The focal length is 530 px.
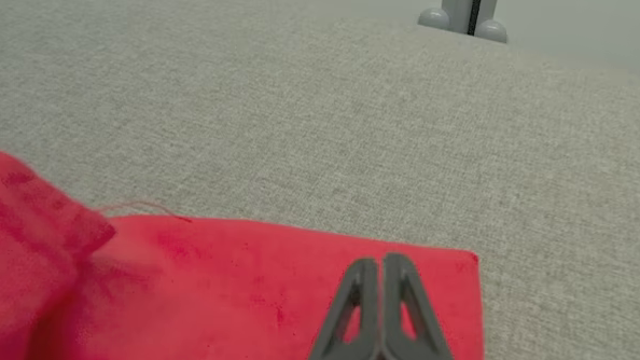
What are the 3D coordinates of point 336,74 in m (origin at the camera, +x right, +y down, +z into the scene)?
(0.009, -0.055, 0.285)

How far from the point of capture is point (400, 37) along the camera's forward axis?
0.34 metres

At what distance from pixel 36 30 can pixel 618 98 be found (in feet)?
1.08

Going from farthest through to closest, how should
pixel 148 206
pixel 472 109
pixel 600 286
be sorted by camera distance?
pixel 472 109, pixel 148 206, pixel 600 286

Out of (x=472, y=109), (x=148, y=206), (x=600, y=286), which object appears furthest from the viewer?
(x=472, y=109)

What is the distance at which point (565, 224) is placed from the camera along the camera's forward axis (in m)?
0.20

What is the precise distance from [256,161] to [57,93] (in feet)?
0.36

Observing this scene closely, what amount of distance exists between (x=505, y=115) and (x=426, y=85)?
45 mm

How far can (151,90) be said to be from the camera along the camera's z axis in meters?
0.27

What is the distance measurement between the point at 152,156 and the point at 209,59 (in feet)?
0.29

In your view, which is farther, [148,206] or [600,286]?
[148,206]

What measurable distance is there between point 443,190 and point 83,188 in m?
0.14

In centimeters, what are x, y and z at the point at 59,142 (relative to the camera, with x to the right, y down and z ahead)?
(-10.7, -1.5, 23.3)

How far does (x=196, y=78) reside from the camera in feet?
0.91

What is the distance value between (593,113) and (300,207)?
166 mm

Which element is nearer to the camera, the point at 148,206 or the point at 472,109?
the point at 148,206

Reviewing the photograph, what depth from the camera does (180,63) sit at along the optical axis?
0.29 metres

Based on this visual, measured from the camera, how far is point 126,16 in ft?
1.12

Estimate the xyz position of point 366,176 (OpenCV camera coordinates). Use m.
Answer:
(0.019, -0.002, 0.216)

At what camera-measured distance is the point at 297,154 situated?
227mm

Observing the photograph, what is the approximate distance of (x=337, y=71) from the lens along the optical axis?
0.29 meters

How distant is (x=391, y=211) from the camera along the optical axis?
199 mm
